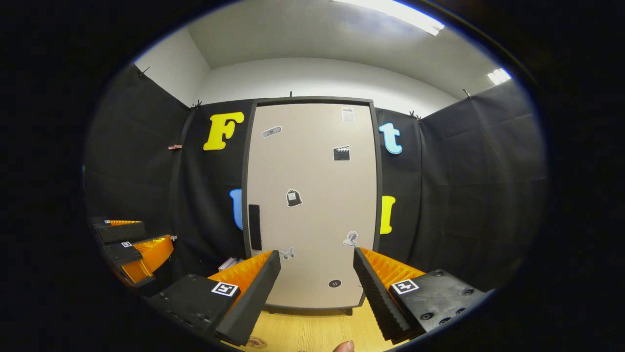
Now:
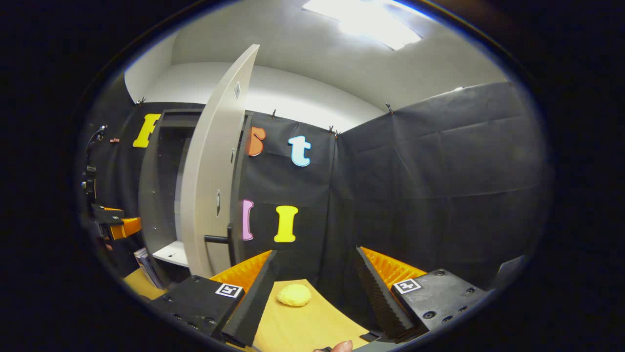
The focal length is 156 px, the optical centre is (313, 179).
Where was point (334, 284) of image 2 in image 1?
hidden
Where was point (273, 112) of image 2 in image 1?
hidden
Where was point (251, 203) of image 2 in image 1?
hidden
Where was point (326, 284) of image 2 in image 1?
hidden
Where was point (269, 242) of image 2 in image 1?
hidden
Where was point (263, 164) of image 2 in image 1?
hidden
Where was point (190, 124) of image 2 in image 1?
hidden
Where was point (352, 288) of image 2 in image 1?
hidden
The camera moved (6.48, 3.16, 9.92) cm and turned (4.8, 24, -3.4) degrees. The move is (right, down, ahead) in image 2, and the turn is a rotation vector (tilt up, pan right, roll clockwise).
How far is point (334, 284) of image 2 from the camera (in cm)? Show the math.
Same point in image 1: hidden, so can't triangulate
Depth ~ 95.8 cm
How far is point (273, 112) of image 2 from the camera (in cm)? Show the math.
Same point in image 1: hidden, so can't triangulate
Depth ~ 109.3 cm
